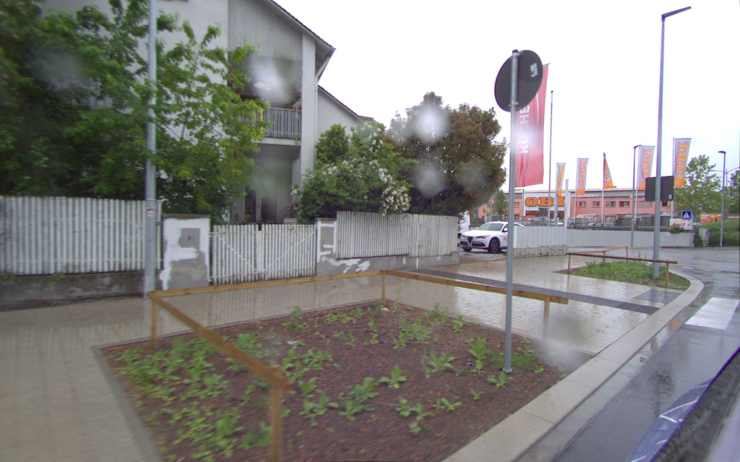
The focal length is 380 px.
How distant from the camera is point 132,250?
262 inches

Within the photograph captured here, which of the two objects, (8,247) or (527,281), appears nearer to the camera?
(8,247)

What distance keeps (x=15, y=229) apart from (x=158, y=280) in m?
2.20

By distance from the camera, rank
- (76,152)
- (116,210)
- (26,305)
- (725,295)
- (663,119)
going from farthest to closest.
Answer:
(663,119) → (725,295) → (76,152) → (116,210) → (26,305)

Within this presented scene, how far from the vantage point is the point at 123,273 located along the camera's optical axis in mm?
6526

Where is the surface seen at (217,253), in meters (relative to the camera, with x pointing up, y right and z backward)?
(-0.52, -2.95, -7.62)

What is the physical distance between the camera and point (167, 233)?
694 centimetres

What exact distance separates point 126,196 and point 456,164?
29.1ft

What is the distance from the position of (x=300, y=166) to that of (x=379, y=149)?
2.82 metres

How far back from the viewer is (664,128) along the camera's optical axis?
1180cm

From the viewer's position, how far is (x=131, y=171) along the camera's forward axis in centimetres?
753

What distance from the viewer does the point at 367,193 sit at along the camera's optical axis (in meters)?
10.0

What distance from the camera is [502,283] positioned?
920cm

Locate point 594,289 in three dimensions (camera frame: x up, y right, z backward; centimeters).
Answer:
(-141, 536, -896)

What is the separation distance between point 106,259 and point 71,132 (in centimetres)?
204

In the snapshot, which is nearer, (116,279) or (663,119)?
(116,279)

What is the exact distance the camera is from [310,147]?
40.9ft

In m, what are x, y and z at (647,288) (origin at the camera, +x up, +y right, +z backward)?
(-1.46, 6.89, -9.32)

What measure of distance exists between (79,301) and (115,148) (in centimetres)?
255

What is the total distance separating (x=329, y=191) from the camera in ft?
29.1

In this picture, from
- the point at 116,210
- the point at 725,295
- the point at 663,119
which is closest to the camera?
the point at 116,210

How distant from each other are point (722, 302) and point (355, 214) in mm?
8236

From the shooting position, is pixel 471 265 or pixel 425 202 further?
pixel 425 202
